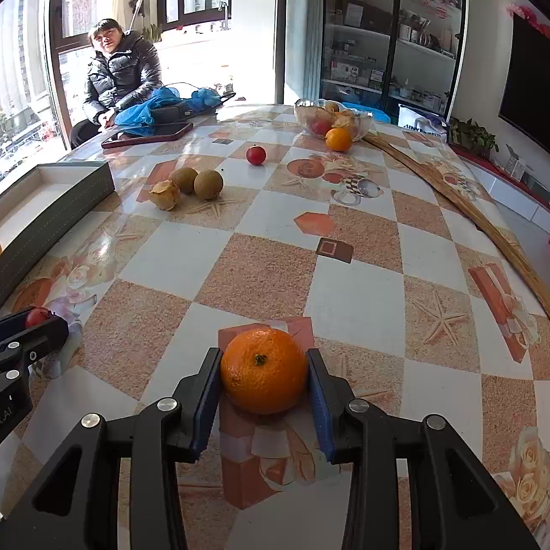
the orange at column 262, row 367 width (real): 3 cm
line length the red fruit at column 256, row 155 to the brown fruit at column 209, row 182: 8 cm
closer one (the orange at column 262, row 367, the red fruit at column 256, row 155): the orange
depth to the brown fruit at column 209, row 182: 20 cm
